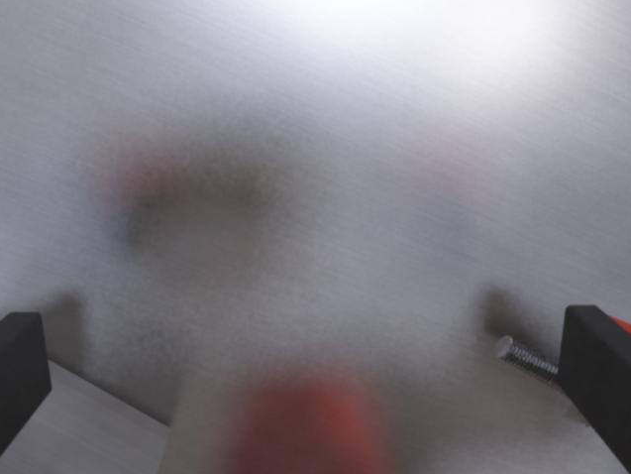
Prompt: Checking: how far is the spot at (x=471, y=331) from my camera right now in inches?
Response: 5.8 inches.

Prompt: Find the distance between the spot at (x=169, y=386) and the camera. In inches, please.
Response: 5.8 inches.

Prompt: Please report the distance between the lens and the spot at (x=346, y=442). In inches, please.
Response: 6.1 inches.

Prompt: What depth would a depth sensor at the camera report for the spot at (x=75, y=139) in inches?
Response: 5.0 inches.

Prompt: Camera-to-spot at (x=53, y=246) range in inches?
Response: 5.3 inches.

